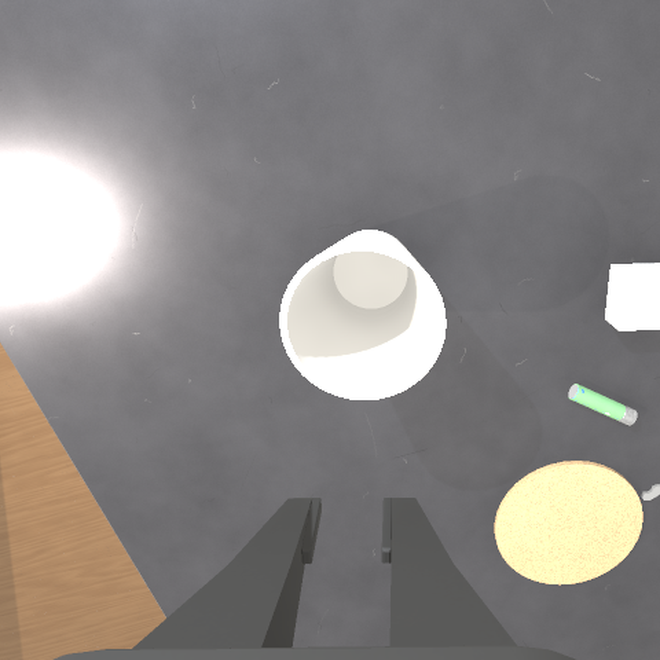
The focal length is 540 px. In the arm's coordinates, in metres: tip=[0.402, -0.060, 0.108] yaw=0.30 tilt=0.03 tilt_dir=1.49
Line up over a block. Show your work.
Block: pixel (649, 296)
Where the gripper would land: (374, 284)
Error right in the image ≈ 0.152 m
Error up in the image ≈ -0.002 m
Image right, in the arm's axes = (cos(yaw), sin(yaw)) = (cos(0.30), sin(0.30)) = (0.955, 0.296)
Image up, in the arm's axes = (-sin(yaw), cos(yaw)) = (-0.296, 0.955)
Move = error right × image right + error up × image up = 0.152 × (0.955, 0.296) + (-0.002) × (-0.296, 0.955) = (0.146, 0.043) m
Goal = tip + move = (0.402, -0.060) + (0.146, 0.043) = (0.548, -0.017) m
Length of the move = √(0.146² + 0.043²) = 0.152 m
Lined up before the move (within 0.02 m)? 0.152 ≥ 0.02, so no
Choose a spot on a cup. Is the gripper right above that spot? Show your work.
Cup: pixel (363, 318)
Where the gripper would land: (374, 284)
Error right in the image ≈ -0.006 m
Error up in the image ≈ -0.016 m
Image right, in the arm's axes = (cos(yaw), sin(yaw)) = (cos(0.30), sin(0.30)) = (0.955, 0.296)
Image up, in the arm's axes = (-sin(yaw), cos(yaw)) = (-0.296, 0.955)
Move = error right × image right + error up × image up = -0.006 × (0.955, 0.296) + (-0.016) × (-0.296, 0.955) = (-0.001, -0.017) m
Goal = tip + move = (0.402, -0.060) + (-0.001, -0.017) = (0.401, -0.077) m
Length of the move = √((-0.001)² + (-0.017)²) = 0.017 m
Lined up (within 0.02 m)? 0.017 < 0.02, so yes
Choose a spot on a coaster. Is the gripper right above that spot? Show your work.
Coaster: pixel (568, 523)
Where the gripper would land: (374, 284)
Error right in the image ≈ 0.131 m
Error up in the image ≈ -0.168 m
Image right, in the arm's axes = (cos(yaw), sin(yaw)) = (cos(0.30), sin(0.30)) = (0.955, 0.296)
Image up, in the arm's axes = (-sin(yaw), cos(yaw)) = (-0.296, 0.955)
Move = error right × image right + error up × image up = 0.131 × (0.955, 0.296) + (-0.168) × (-0.296, 0.955) = (0.175, -0.122) m
Goal = tip + move = (0.402, -0.060) + (0.175, -0.122) = (0.577, -0.182) m
Length of the move = √(0.175² + (-0.122)²) = 0.213 m
Lined up (within 0.02 m)? 0.213 ≥ 0.02, so no
